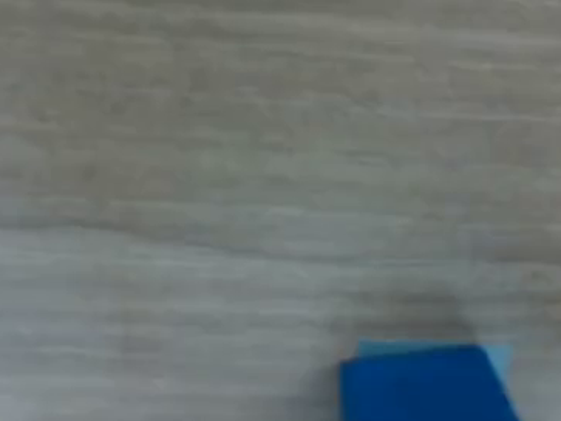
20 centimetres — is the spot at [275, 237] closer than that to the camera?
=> Yes.
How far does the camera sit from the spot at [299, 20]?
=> About 13.9 centimetres.
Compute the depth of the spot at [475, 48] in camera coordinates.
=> About 14.4 centimetres.
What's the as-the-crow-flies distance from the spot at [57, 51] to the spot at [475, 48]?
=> About 6.3 centimetres.
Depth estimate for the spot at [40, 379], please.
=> About 16.4 centimetres.
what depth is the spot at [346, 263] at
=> About 15.9 centimetres.
